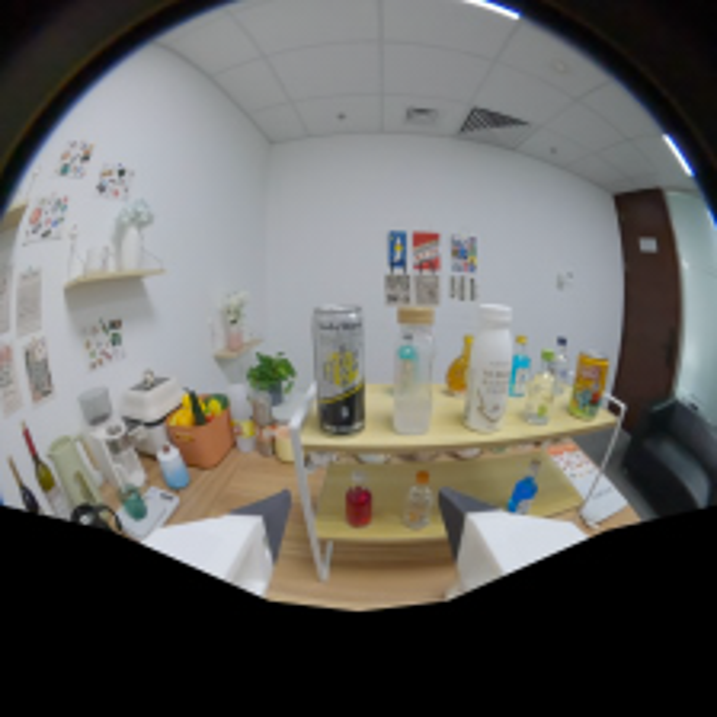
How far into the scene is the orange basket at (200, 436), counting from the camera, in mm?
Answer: 664 mm
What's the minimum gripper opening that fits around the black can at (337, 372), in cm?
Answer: 5.1 cm
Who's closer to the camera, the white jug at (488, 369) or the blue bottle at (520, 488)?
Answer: the white jug
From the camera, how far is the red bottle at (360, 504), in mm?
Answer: 350 mm
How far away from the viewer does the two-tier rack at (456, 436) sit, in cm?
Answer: 30.3 cm
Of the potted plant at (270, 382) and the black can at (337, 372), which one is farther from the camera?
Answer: the potted plant
